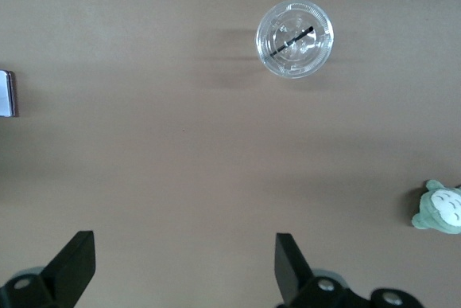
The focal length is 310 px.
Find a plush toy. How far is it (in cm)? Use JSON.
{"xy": [440, 203], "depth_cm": 51.7}
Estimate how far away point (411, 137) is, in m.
0.55
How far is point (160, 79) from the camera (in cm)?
55.8
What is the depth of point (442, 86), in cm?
53.0
